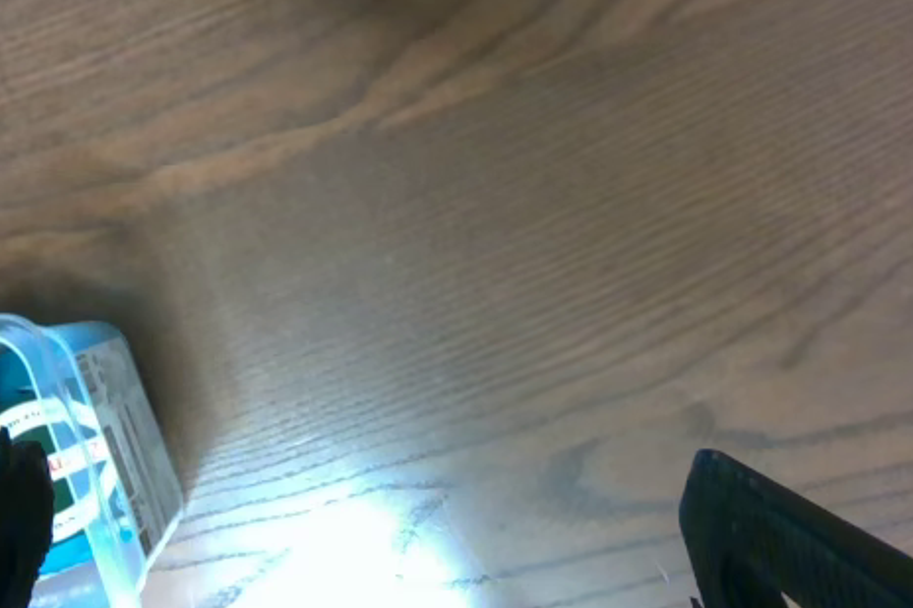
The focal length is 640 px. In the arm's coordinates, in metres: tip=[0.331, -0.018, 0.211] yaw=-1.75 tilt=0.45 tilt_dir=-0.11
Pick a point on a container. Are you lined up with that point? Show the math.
Container: pixel (71, 357)
Spot straight below the gripper: (382, 342)
Offset right in the image ≈ -0.123 m
Offset up in the image ≈ -0.001 m
Image right, in the arm's axes = (cos(yaw), sin(yaw)) = (cos(-1.75), sin(-1.75)) = (-0.178, -0.984)
Image up, in the arm's axes = (-sin(yaw), cos(yaw)) = (0.984, -0.178)
Move = offset right × image right + offset up × image up = -0.123 × (-0.178, -0.984) + (-0.001) × (0.984, -0.178) = (0.021, 0.121) m
Goal = tip + move = (0.331, -0.018) + (0.021, 0.121) = (0.352, 0.103) m
Distance to move = √(0.021² + 0.121²) = 0.123 m
Lined up (within 0.02 m)? 0.123 ≥ 0.02, so no
